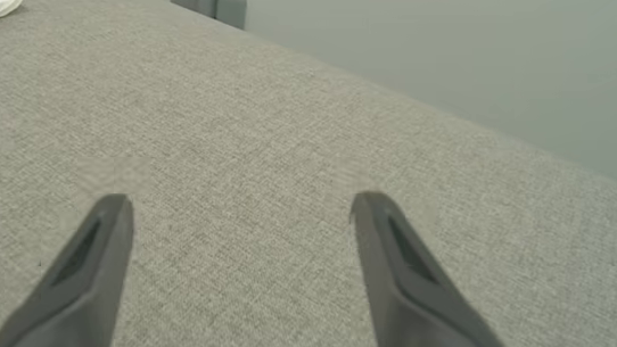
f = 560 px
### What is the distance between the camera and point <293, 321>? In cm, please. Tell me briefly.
Seen from the camera, point <293, 321> lies at a depth of 17.0 centimeters.

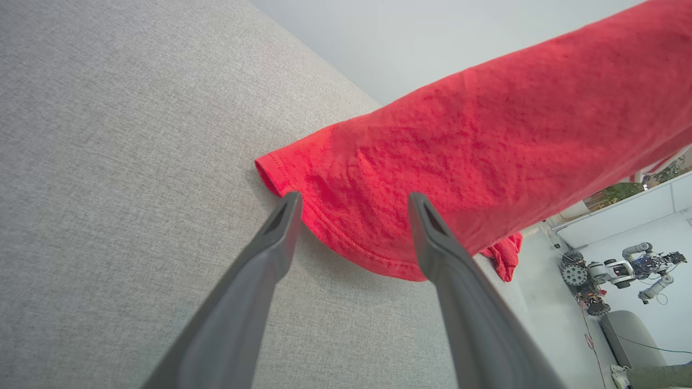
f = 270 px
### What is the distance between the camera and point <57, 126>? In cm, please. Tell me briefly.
Seen from the camera, point <57, 126> lies at a depth of 14.5 centimeters.

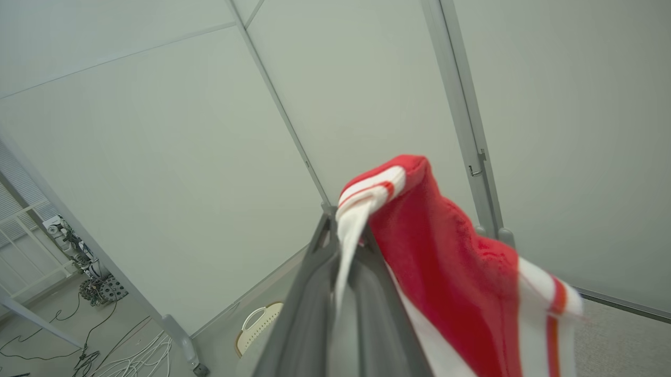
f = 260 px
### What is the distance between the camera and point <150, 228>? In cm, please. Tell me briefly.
Seen from the camera, point <150, 228> lies at a depth of 93.7 centimeters.

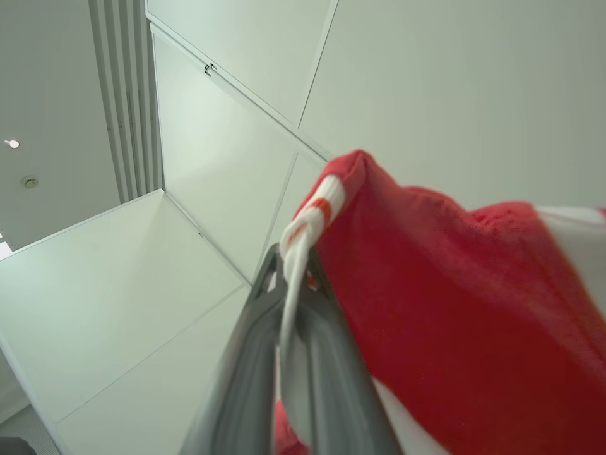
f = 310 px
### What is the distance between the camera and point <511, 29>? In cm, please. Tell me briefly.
Seen from the camera, point <511, 29> lies at a depth of 49.9 centimeters.

